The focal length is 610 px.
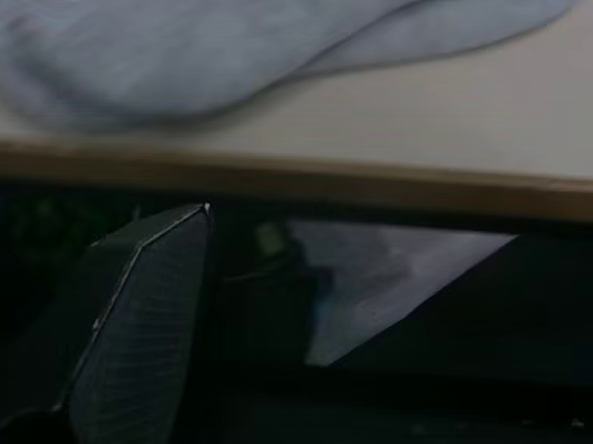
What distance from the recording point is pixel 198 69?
176mm

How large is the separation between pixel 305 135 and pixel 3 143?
0.320 ft

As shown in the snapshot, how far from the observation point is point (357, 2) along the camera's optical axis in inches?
6.95

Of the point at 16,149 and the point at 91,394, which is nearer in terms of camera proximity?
the point at 91,394

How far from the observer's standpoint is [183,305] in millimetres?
91

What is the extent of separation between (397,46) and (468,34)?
22mm

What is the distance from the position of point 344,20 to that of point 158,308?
0.12 metres

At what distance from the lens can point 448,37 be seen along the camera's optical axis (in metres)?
0.17

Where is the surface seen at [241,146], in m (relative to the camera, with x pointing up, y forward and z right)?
(0.023, 0.178, -0.016)

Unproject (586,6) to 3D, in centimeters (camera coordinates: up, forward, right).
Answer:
(6.9, 18.1, 9.4)

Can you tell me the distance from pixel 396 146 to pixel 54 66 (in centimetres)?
10.8

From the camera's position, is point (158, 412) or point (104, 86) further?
point (104, 86)

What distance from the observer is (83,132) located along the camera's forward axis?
19.3 centimetres

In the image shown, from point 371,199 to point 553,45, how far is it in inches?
2.98

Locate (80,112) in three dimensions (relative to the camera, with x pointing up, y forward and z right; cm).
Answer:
(3.4, 18.9, -6.6)

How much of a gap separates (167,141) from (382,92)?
0.07 meters

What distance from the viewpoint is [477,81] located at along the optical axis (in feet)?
0.59

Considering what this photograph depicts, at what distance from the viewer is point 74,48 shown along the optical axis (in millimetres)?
189

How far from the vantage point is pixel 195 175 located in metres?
0.19

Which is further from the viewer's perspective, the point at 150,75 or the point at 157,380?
the point at 150,75

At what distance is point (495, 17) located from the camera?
174 mm
